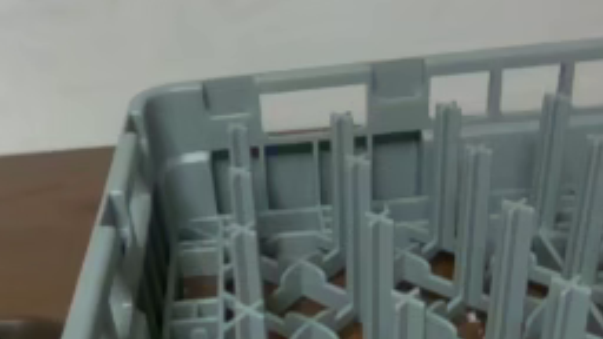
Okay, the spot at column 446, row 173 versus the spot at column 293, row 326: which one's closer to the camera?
the spot at column 293, row 326
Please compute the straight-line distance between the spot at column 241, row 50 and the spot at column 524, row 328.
324 mm
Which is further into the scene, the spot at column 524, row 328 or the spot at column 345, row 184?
the spot at column 345, row 184
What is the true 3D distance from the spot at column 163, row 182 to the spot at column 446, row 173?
159 mm
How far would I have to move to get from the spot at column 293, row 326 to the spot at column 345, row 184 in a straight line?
85 mm
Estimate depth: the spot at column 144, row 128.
409 mm
